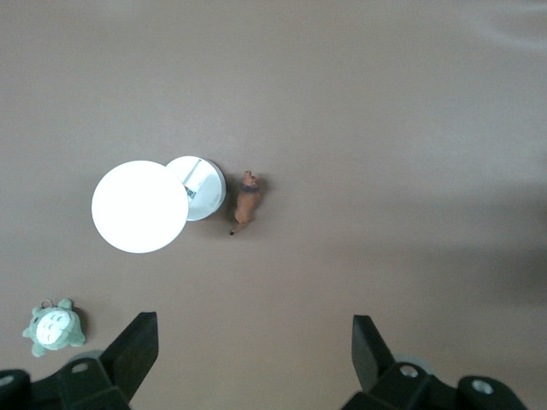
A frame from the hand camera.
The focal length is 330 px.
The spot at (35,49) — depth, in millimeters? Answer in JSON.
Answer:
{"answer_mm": 620}
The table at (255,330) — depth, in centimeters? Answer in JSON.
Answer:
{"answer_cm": 65.8}
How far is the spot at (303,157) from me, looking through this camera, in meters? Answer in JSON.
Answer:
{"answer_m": 0.614}
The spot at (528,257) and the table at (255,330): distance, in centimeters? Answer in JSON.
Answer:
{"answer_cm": 53.6}
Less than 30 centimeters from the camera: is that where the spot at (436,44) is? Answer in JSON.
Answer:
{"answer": false}
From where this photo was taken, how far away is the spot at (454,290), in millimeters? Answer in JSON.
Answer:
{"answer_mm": 626}
